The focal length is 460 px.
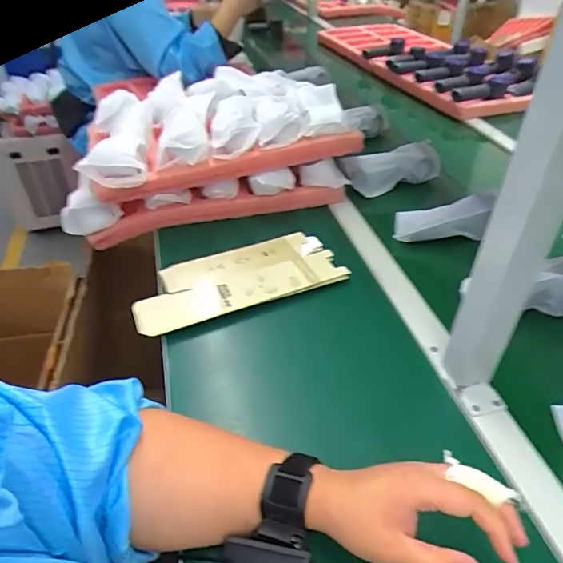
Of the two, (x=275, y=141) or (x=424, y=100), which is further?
(x=424, y=100)

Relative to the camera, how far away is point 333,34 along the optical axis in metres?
1.720

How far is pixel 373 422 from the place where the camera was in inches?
23.38

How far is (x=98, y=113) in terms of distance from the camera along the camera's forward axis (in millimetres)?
776

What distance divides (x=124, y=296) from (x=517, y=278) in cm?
106.3

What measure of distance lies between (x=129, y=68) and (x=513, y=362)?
1231 millimetres

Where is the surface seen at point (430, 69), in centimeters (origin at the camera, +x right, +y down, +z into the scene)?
(39.1, -55.4, 119.9)

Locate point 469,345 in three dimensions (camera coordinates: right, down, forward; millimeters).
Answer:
(195, 66, 474)

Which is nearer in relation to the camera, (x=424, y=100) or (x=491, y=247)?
(x=491, y=247)

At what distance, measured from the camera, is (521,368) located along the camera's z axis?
0.579m

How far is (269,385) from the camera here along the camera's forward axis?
0.608 m

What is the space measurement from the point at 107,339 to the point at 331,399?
0.893 meters

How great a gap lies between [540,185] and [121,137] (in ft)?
1.912

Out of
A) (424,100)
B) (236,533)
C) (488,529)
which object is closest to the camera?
(488,529)

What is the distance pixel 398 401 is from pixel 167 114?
0.573 meters

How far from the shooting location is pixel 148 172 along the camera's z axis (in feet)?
2.225

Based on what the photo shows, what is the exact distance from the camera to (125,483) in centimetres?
35.2

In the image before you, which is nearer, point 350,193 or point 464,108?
point 350,193

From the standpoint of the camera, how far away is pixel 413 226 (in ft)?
2.297

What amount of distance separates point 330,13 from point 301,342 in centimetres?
186.9

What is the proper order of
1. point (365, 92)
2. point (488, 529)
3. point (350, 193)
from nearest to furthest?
point (488, 529), point (350, 193), point (365, 92)

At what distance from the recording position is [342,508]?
319 millimetres

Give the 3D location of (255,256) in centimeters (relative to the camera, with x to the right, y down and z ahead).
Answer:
(-3.7, -3.6, 65.7)
